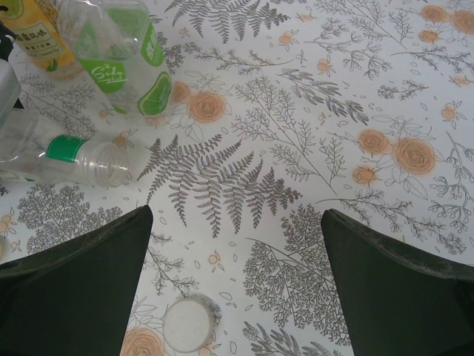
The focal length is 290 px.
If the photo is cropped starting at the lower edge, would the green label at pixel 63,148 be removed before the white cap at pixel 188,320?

No

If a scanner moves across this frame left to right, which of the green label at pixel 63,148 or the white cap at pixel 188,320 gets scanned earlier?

The green label

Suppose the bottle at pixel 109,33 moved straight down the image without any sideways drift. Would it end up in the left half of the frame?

Yes

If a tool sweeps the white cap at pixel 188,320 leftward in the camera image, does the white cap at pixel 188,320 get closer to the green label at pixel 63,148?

Yes

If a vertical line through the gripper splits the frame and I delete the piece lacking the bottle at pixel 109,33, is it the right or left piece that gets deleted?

Right

